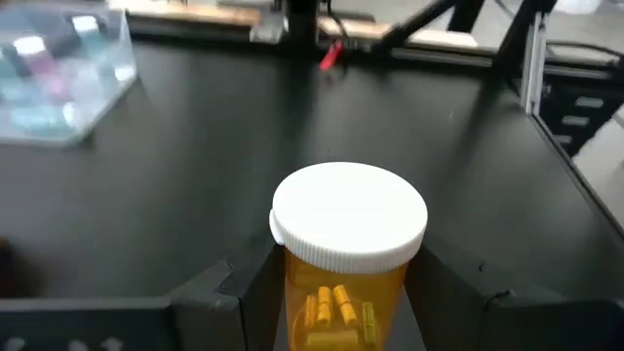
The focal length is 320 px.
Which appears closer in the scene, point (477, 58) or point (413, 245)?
point (413, 245)

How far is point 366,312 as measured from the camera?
88 millimetres

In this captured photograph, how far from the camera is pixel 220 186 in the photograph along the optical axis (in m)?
0.33

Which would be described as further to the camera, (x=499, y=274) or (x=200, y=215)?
(x=200, y=215)

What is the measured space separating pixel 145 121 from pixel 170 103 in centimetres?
4.4

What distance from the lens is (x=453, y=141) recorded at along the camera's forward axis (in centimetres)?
41.2

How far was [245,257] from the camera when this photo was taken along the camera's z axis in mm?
76

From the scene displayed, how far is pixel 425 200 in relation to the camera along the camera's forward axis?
0.34 m

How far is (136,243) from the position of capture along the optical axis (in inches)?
10.79

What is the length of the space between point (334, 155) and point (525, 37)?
1.294ft

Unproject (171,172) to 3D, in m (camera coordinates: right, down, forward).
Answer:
(-0.153, -0.007, 0.334)

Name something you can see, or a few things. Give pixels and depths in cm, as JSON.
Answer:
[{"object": "white cap", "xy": [348, 216], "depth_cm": 8.6}]

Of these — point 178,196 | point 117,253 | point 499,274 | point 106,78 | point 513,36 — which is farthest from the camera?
point 513,36

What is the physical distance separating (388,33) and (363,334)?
20.61 inches

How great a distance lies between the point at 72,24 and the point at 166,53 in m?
0.12

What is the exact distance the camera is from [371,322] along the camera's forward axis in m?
0.09

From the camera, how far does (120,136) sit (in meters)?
0.36

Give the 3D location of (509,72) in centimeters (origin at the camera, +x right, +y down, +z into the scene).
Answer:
(33.5, -18.2, 53.9)
